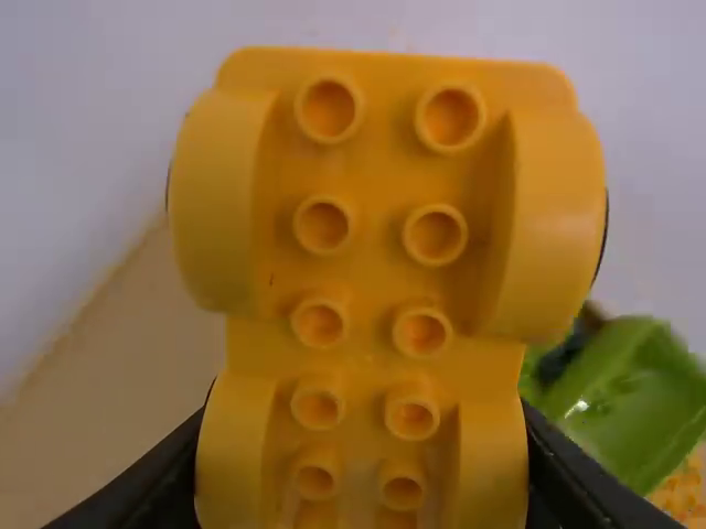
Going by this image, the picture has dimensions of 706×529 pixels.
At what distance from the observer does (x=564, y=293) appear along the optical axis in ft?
0.196

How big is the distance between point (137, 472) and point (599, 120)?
238 mm

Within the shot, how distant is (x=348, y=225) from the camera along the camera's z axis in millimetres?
67

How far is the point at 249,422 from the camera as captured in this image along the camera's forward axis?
0.235ft

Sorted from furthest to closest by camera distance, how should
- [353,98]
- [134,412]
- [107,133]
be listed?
[134,412] → [107,133] → [353,98]

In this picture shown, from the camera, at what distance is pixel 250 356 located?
77 mm

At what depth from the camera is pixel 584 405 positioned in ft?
0.616

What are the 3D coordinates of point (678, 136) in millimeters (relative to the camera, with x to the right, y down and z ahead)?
(164, -69, 221)

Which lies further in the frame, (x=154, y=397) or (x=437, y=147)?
(x=154, y=397)

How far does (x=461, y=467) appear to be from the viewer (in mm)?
64

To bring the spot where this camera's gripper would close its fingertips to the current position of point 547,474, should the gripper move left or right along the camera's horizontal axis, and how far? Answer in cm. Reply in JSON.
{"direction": "right", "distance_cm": 2.9}

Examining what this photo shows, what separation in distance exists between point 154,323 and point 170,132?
86mm

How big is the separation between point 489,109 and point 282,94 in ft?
0.103

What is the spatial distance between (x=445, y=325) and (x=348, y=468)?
35 mm

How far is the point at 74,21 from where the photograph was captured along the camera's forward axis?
0.573 ft

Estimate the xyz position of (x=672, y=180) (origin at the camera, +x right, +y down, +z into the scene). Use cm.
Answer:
(16.4, -4.7, 22.5)

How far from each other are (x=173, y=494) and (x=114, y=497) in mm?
10

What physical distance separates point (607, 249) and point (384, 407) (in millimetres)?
199

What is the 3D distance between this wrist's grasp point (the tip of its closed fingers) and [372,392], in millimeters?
22

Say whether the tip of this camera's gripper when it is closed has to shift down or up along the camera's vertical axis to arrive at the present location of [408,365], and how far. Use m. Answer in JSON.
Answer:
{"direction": "up", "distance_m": 0.018}

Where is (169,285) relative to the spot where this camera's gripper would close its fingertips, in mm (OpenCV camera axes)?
(-88, -27, 101)

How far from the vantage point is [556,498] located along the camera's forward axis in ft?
0.212

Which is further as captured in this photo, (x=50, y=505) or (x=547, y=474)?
(x=50, y=505)

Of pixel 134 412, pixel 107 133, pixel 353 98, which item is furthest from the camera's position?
pixel 134 412

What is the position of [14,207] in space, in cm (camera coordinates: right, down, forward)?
(-15.0, -2.6, 18.4)

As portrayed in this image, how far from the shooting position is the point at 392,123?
65 mm
